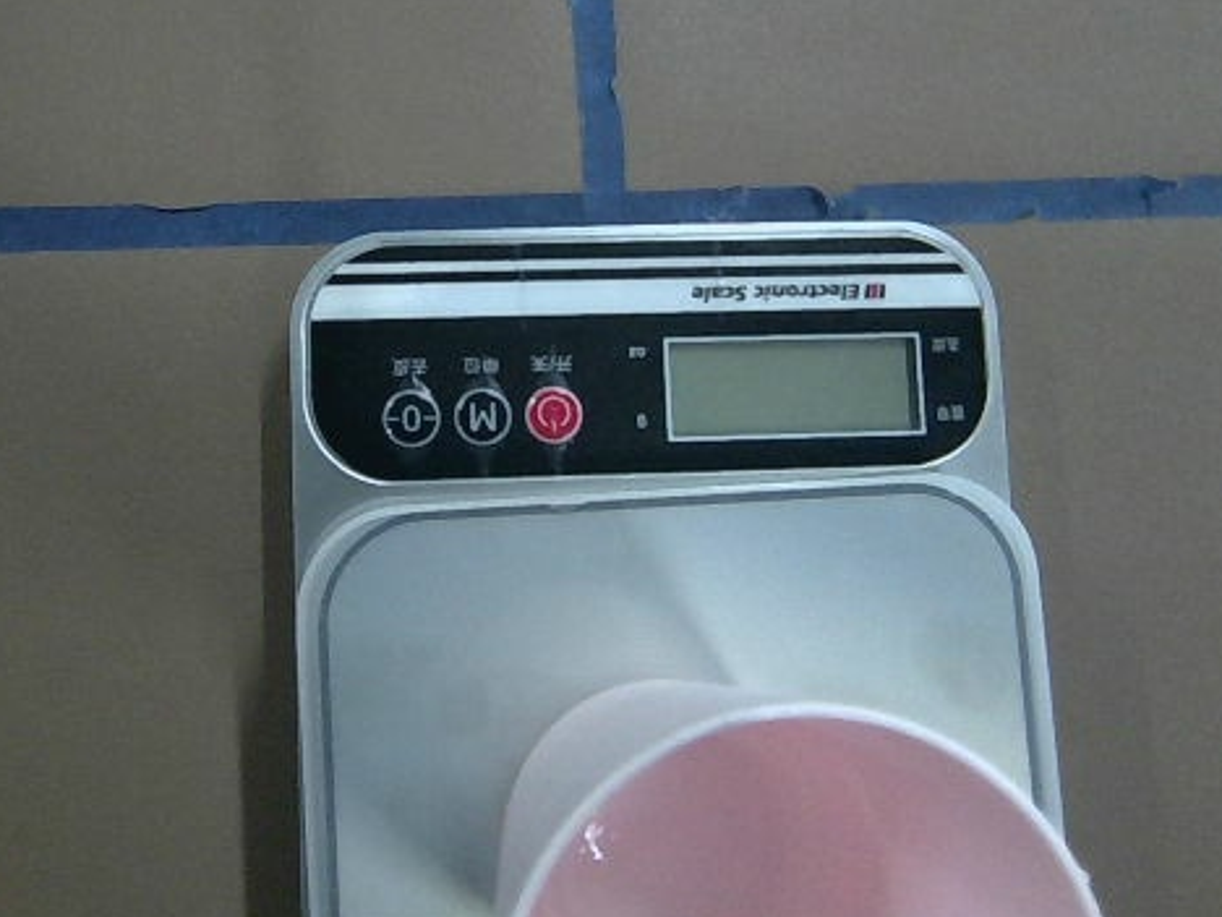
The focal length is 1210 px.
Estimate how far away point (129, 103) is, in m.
0.269
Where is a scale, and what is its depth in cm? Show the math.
Position in the image: (604, 455)
Opposite edges: (299, 606), (1037, 584)
Size in the image = √((1037 - 299)² + (606 - 584)²) = 738 px
Actual size ≈ 14.3 cm
Distance from the camera = focal length × actual size / size in the image = 1210 × 14.3 / 738 = 23.4 cm
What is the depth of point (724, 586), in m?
0.234
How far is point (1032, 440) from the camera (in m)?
0.274
